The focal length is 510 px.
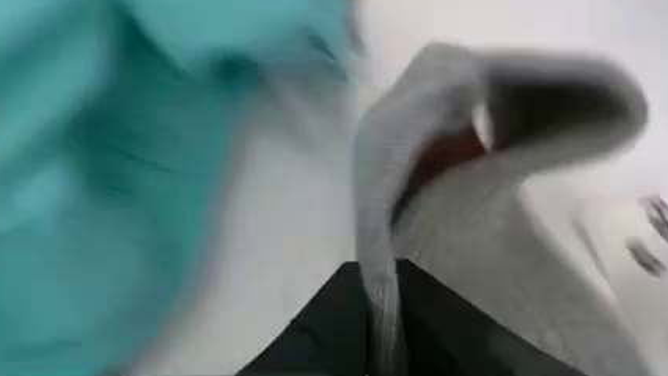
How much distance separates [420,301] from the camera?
0.084 meters

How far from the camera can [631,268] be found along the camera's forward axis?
17.0 centimetres

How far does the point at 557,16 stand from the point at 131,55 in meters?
0.184

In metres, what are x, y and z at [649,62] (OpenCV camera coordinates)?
(0.135, -0.054, 0.216)

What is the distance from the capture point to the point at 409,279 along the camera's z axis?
9.4 cm

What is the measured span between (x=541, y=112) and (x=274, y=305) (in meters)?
0.103

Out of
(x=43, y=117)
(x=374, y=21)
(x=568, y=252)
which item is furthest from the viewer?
(x=374, y=21)

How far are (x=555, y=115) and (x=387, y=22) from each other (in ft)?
0.385

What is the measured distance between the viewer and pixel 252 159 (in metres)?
0.197

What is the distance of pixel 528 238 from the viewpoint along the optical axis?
0.568ft

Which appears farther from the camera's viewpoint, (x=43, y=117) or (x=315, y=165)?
(x=315, y=165)

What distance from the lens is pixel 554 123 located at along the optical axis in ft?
0.449

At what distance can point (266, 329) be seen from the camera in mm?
167

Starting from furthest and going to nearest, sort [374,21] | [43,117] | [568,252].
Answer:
[374,21] > [568,252] > [43,117]

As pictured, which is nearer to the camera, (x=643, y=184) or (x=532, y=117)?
(x=532, y=117)

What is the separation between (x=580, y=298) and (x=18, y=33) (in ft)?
0.592

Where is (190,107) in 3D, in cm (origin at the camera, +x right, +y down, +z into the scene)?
(-4.9, -2.7, 17.4)

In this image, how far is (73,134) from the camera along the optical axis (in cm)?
14.2

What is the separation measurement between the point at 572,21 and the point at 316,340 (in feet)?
0.710

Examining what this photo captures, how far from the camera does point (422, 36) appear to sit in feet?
0.748

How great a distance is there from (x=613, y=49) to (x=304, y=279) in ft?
0.547

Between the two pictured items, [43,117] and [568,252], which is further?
[568,252]

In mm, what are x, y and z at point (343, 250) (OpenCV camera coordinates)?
(3, 22, 179)
